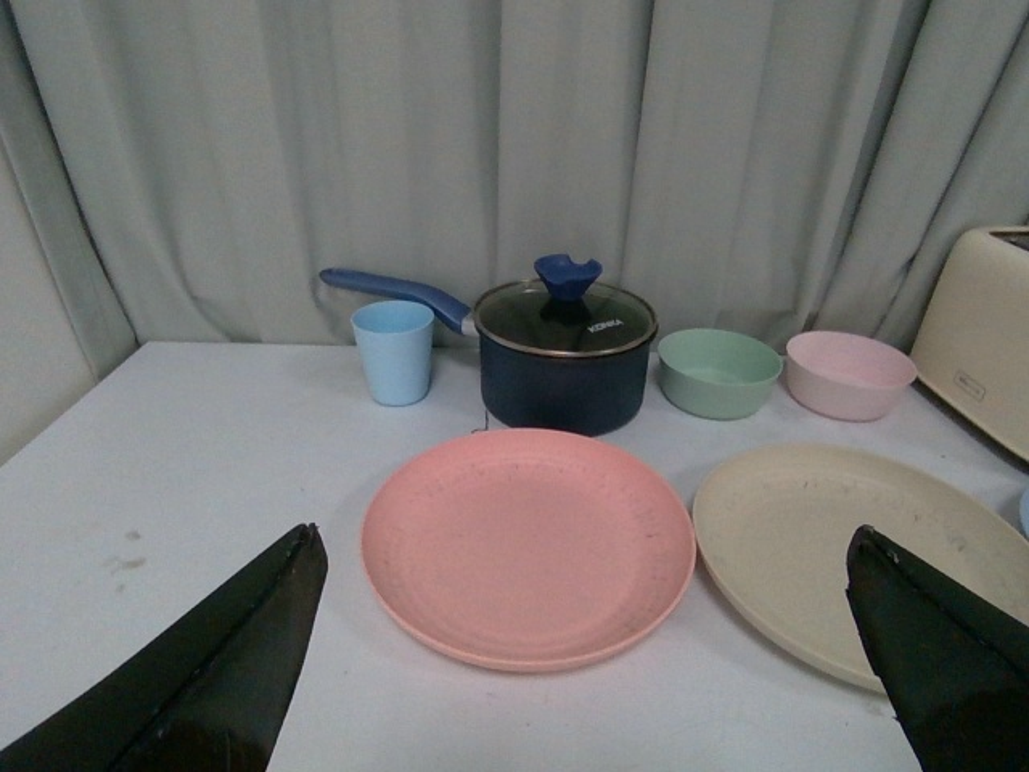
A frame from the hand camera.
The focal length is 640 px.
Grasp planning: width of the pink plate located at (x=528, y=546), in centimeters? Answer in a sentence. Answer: The pink plate located at (x=528, y=546) is approximately 21.9 cm in width.
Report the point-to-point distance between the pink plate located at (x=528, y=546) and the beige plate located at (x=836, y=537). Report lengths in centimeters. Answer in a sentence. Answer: The actual distance between the pink plate located at (x=528, y=546) and the beige plate located at (x=836, y=537) is close to 22.4 cm.
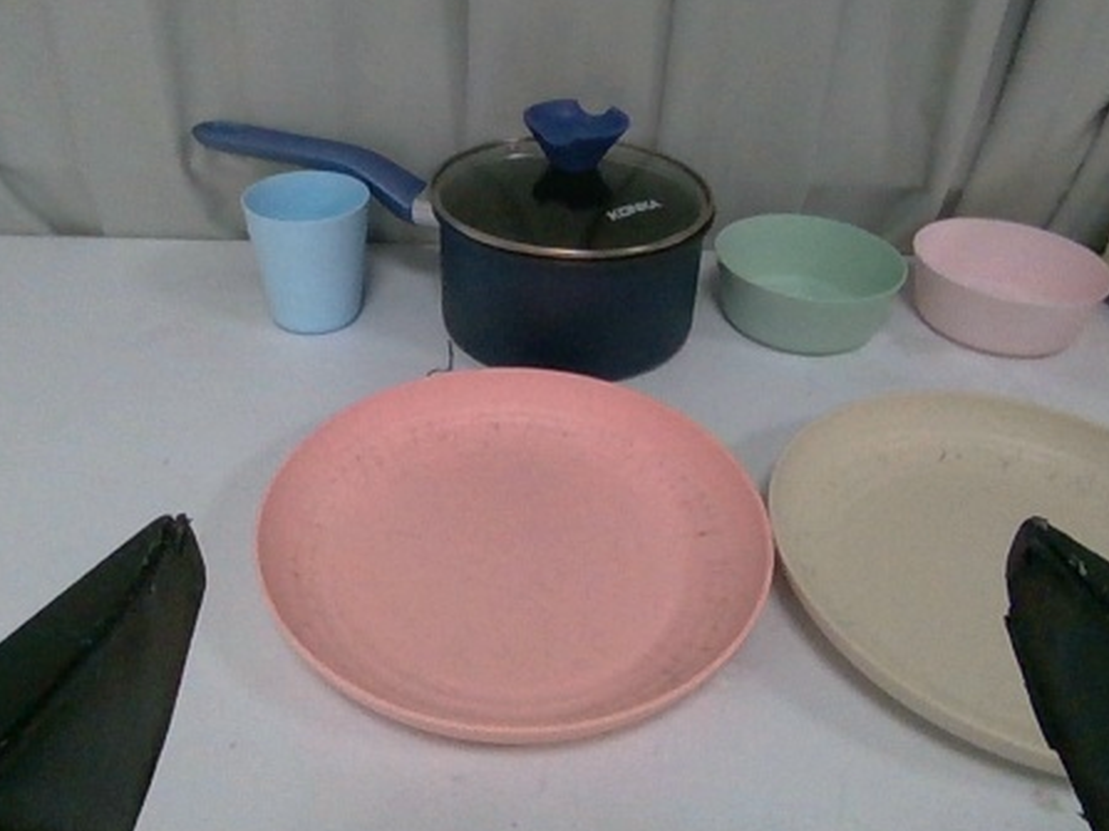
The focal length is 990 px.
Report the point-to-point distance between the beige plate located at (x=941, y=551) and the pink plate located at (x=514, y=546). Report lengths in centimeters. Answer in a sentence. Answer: The actual distance between the beige plate located at (x=941, y=551) and the pink plate located at (x=514, y=546) is close to 19.7 cm.
